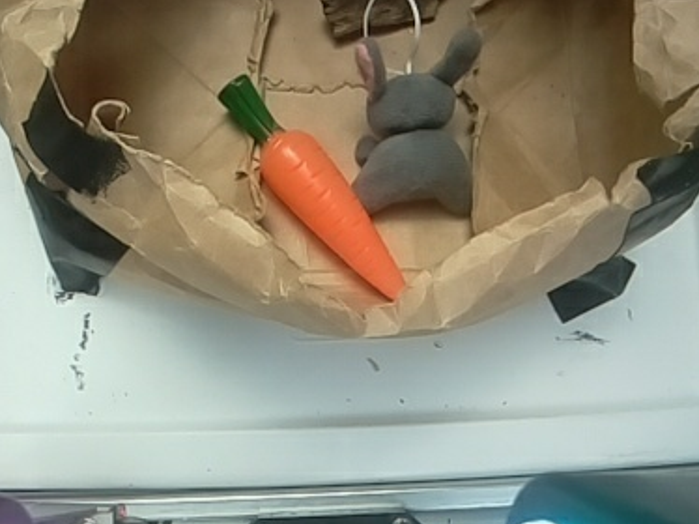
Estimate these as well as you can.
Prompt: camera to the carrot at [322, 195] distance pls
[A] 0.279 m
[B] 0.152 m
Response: [A]

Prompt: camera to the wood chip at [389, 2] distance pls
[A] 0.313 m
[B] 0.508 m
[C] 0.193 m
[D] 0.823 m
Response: [A]

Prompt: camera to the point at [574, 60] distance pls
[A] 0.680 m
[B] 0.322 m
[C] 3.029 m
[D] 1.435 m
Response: [B]

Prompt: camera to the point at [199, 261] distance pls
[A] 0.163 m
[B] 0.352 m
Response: [A]

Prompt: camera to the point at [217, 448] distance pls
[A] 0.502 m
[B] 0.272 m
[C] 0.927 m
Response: [B]

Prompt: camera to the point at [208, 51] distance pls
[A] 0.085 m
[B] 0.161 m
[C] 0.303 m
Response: [C]

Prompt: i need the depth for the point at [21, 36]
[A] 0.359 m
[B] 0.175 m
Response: [B]

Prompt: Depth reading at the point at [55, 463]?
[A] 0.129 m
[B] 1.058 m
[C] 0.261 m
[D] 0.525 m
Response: [C]

